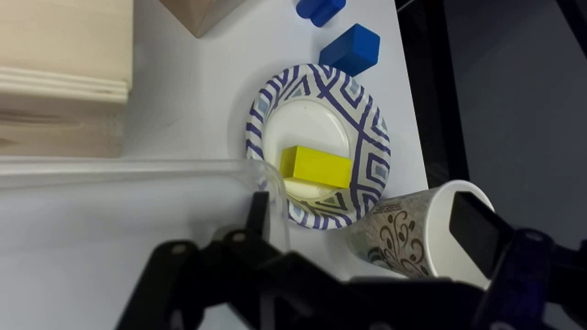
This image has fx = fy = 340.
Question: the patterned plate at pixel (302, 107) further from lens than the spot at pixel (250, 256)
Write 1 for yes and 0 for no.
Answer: 1

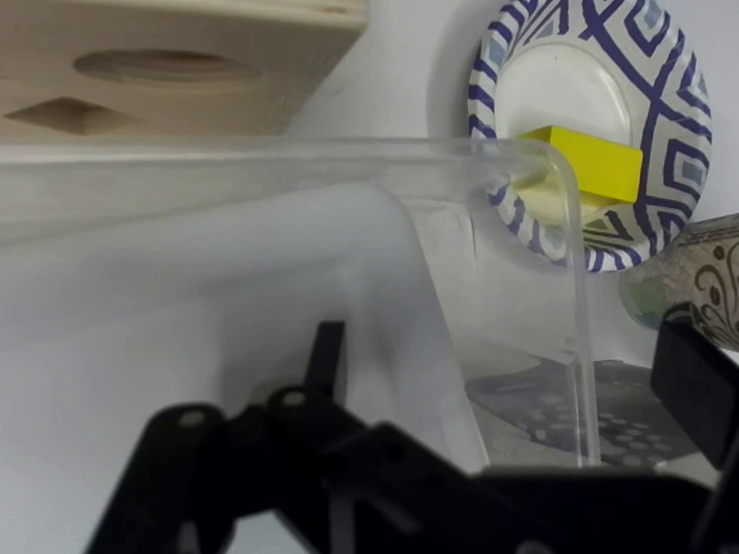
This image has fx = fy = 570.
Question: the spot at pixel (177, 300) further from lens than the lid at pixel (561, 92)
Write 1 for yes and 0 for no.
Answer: 0

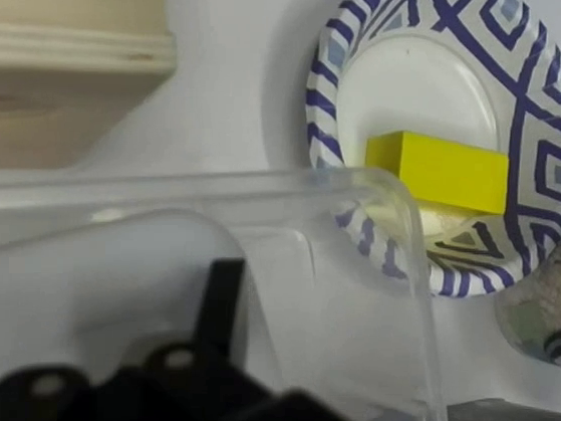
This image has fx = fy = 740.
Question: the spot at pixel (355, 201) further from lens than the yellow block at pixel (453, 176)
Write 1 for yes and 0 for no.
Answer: 0

